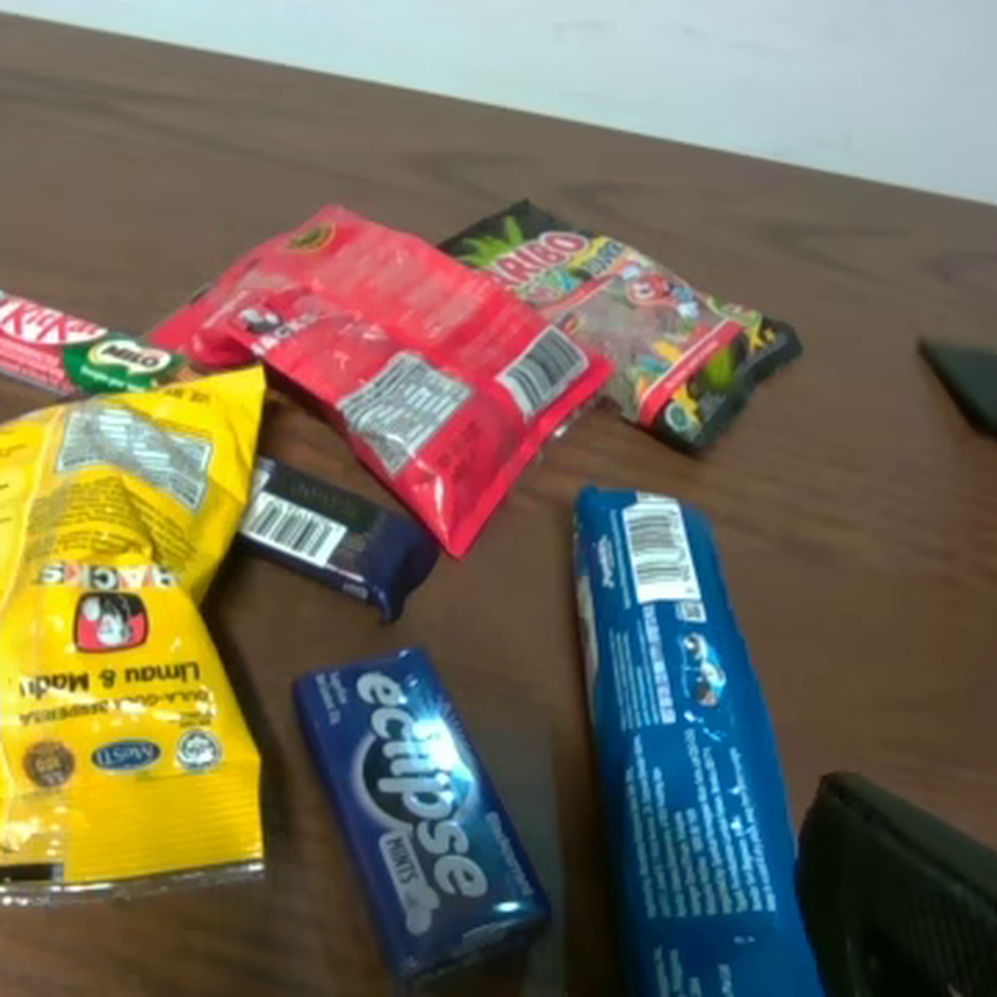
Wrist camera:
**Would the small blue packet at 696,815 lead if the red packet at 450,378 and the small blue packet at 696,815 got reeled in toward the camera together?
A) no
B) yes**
B)

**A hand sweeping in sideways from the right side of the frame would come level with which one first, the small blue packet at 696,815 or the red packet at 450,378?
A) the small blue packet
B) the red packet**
A)

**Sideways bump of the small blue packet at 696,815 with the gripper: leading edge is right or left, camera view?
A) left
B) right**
B)

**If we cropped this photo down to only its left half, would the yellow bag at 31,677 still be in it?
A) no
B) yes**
B)

